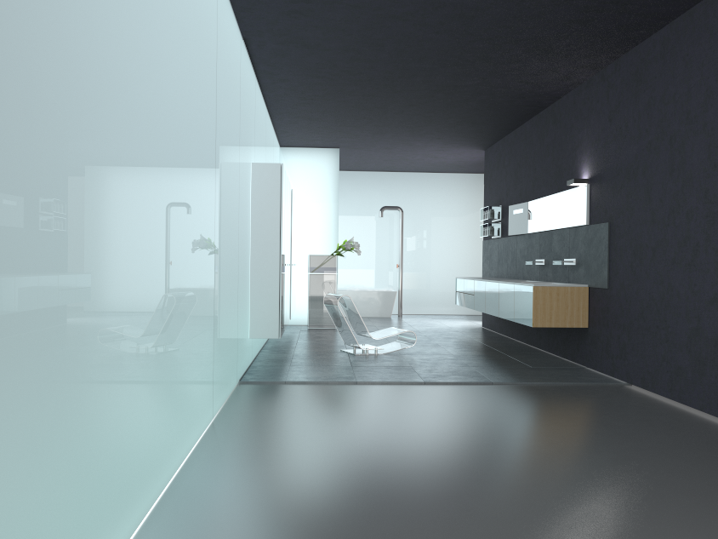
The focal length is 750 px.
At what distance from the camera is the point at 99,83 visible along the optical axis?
2996 mm

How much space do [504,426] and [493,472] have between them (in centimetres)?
145

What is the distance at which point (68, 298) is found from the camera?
2.66 metres

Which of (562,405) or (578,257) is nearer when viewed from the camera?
(562,405)

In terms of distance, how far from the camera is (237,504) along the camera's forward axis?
13.6ft

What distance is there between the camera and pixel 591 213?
9739mm

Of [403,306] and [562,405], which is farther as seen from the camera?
[403,306]

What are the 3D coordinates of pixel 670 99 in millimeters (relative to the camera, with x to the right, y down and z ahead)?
(3133, -1709, 7568)

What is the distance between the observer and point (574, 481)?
4664 mm

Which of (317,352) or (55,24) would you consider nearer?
(55,24)

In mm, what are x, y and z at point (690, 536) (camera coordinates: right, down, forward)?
(1647, 1323, 3733)

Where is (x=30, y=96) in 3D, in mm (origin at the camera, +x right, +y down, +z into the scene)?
(-996, -523, 2292)

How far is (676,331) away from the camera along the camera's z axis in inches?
290

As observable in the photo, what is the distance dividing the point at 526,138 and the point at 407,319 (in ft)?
21.3

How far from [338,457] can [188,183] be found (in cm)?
212

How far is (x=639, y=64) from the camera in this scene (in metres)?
8.34

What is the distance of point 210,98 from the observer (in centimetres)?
599

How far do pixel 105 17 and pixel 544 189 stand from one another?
9574 mm

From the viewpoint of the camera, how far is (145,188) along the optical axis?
150 inches

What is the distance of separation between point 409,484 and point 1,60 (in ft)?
11.1

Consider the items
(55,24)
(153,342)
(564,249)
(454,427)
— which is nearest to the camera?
(55,24)

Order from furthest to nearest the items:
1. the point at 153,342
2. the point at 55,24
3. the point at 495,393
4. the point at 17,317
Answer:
the point at 495,393, the point at 153,342, the point at 55,24, the point at 17,317

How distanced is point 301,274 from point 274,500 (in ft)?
38.9
